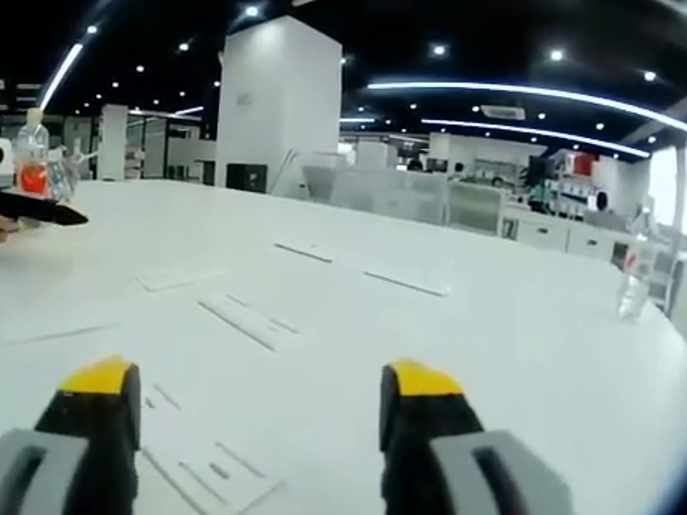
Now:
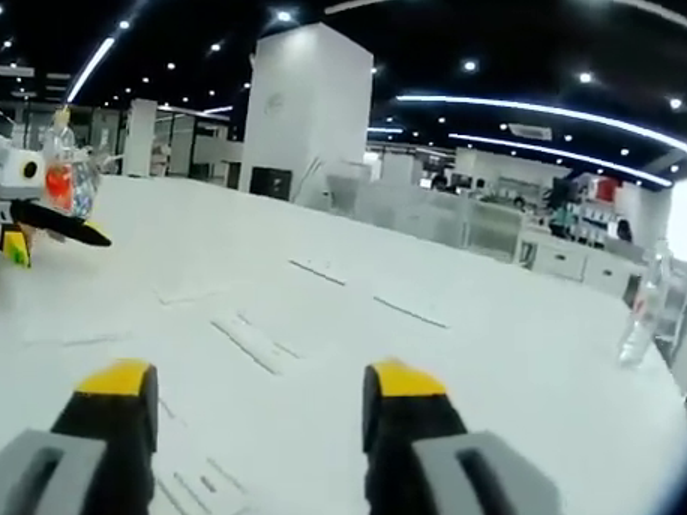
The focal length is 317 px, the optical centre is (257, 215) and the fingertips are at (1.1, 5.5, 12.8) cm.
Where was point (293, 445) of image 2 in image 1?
[303, 420]
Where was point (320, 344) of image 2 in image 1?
[315, 319]
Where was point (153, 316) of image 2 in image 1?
[139, 303]
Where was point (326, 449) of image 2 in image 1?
[336, 421]
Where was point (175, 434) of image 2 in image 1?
[174, 420]
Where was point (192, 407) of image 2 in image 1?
[190, 390]
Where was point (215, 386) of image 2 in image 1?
[211, 367]
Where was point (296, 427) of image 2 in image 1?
[303, 401]
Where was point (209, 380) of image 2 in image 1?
[204, 361]
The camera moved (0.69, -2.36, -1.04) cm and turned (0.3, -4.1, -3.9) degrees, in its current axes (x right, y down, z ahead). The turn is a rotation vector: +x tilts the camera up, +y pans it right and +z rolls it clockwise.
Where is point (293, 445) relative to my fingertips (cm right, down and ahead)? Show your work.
Same point in image 1: (303, 420)
Lens distortion: too large to triangulate
Depth ~ 16.1 cm
Right of the camera ~ 2.3 cm
Down from the camera ~ 14.5 cm
Offset = (right, down, depth) - fingertips = (2.3, 14.5, 16.1) - (1.1, 5.5, 12.8) = (1.2, 9.0, 3.3) cm
If I closed now, would that point be between the fingertips? no
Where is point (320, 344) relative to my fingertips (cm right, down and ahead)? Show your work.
Same point in image 1: (315, 319)
Lens distortion: too large to triangulate
Depth ~ 28.9 cm
Right of the camera ~ 6.2 cm
Down from the camera ~ 12.7 cm
Offset = (right, down, depth) - fingertips = (6.2, 12.7, 28.9) - (1.1, 5.5, 12.8) = (5.1, 7.2, 16.1) cm
If I closed now, would that point be between the fingertips? no
